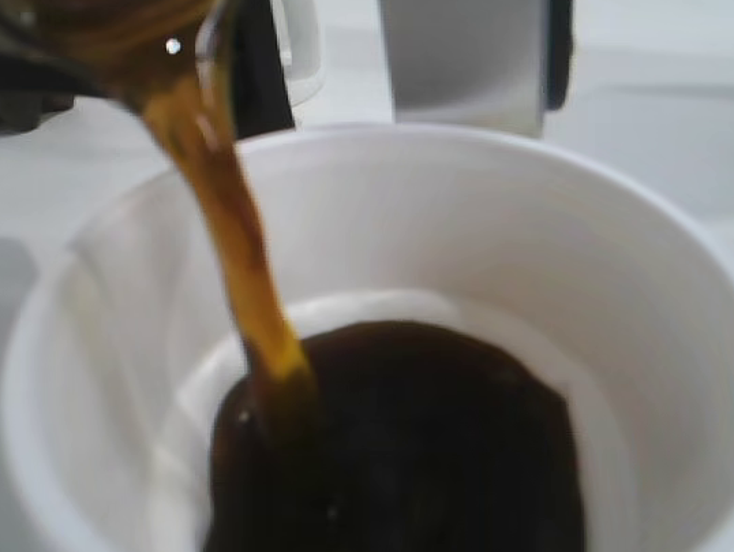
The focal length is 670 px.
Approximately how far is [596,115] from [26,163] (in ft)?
0.848

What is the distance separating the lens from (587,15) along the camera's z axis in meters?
0.388

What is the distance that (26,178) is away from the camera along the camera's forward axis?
0.969 feet

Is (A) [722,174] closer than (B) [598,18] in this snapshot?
Yes

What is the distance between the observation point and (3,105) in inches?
12.60

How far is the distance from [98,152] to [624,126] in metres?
0.237

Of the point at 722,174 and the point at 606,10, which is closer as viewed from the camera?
the point at 722,174

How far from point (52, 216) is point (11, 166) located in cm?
5.3

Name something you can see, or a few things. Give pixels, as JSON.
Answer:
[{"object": "dark pool", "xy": [397, 474]}, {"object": "white cup wall", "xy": [643, 338]}]

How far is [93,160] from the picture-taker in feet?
1.004

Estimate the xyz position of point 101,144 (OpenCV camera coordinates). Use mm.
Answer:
(-124, -62, 317)

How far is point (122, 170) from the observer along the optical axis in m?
0.298

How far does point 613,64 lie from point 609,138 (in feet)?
0.239

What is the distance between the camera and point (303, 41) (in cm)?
30.1

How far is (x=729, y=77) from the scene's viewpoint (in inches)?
12.74

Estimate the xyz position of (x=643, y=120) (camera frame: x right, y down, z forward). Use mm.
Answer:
(122, -68, 298)

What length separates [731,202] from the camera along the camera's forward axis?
25.0cm
